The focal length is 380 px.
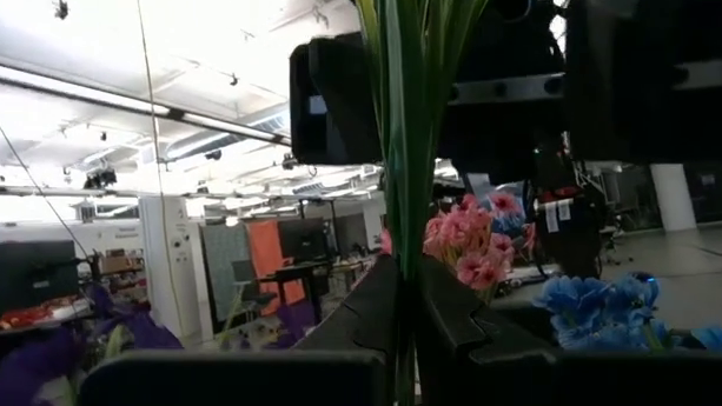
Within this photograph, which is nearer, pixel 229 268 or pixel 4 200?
pixel 4 200

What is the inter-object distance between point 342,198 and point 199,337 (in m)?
2.761

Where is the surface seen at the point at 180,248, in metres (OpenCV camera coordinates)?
(-2.501, 0.639, 5.308)

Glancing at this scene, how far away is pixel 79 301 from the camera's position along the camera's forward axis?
107.12 inches

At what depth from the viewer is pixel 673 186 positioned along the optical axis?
15.405 feet

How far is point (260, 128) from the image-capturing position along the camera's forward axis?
4.330 metres

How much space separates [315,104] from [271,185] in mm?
5232

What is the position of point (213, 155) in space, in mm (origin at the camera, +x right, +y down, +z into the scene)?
(-2043, -653, 5319)

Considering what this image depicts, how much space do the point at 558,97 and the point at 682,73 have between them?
39 millimetres

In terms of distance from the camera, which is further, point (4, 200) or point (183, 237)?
point (183, 237)

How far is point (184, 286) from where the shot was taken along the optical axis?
526.2cm

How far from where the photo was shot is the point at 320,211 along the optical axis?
17.061ft

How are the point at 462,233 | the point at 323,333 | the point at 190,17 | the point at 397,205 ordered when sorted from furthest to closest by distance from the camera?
1. the point at 190,17
2. the point at 462,233
3. the point at 397,205
4. the point at 323,333

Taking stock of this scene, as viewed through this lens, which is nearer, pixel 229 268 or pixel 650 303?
pixel 650 303

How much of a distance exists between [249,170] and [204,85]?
1789mm

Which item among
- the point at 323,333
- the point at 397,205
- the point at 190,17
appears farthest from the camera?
the point at 190,17

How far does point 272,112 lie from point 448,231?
4.255 metres

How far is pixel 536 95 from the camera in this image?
6.14 inches

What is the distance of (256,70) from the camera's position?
3.638 m

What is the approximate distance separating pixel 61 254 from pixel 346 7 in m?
2.819

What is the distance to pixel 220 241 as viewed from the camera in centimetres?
550.6

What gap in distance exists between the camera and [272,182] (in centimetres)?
528.2

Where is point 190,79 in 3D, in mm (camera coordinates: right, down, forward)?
(-1548, -1121, 3468)
